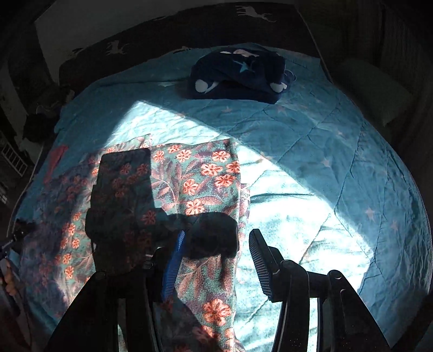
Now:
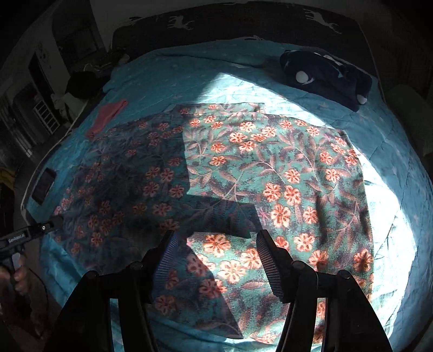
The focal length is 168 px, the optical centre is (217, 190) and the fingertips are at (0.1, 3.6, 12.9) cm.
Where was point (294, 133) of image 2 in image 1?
[164, 163]
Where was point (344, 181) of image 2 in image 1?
[211, 211]
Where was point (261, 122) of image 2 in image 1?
[138, 160]
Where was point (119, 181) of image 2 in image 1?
[51, 236]
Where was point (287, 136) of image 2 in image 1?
[158, 169]
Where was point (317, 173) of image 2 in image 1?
[179, 208]
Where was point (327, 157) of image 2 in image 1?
[191, 186]
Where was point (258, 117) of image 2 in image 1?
[136, 155]
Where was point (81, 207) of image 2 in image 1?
[34, 258]
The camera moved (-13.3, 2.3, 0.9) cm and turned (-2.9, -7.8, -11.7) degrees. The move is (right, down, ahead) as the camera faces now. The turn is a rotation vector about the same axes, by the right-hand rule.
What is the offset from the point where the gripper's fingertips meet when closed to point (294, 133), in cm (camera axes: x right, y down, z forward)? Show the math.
Same point in image 1: (164, 163)
Lens distortion: too large to triangulate
Estimated depth ≈ 19.9 cm
Right of the camera ≈ 10.2 cm
Down from the camera ≈ -7.7 cm
Offset = (right, down, depth) - fingertips = (10.2, -7.7, 19.9) - (0.1, 3.6, 12.9) = (10.1, -11.3, 7.0) cm
Would closing now pinch that exact spot? no
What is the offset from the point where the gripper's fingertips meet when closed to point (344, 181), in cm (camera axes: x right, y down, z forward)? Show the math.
Same point in image 1: (211, 211)
Lens distortion: too large to triangulate
Estimated depth ≈ 14.9 cm
Right of the camera ≈ 14.3 cm
Down from the camera ≈ -1.0 cm
Offset = (right, down, depth) - fingertips = (14.3, -1.0, 14.9) - (0.1, 3.6, 12.9) = (14.2, -4.6, 2.0) cm
Would closing now pinch that exact spot? no
